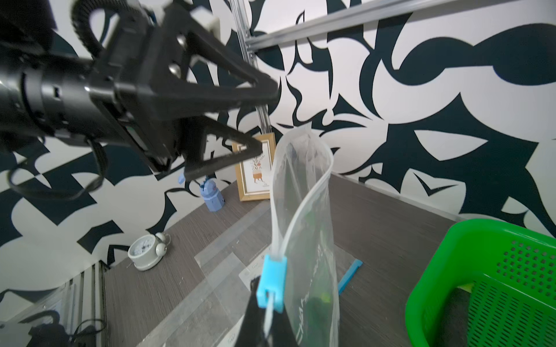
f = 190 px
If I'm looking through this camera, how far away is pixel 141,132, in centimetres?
Around 11.3 cm.
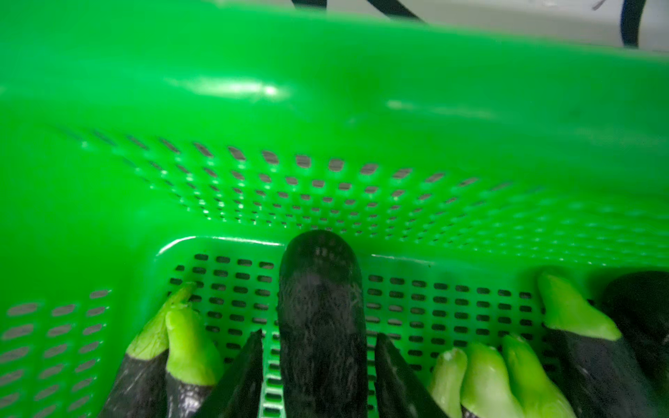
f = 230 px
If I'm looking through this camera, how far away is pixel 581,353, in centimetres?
Around 10.1 cm.
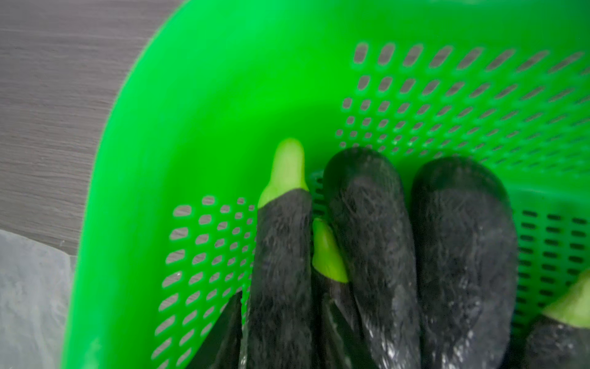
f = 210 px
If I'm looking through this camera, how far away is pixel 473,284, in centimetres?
Around 8.4 cm.
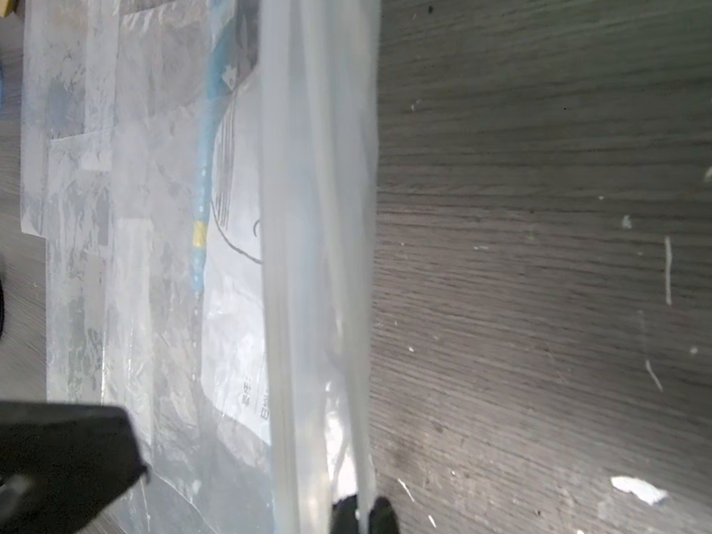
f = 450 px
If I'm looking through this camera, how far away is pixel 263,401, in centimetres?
Around 21.8 cm.
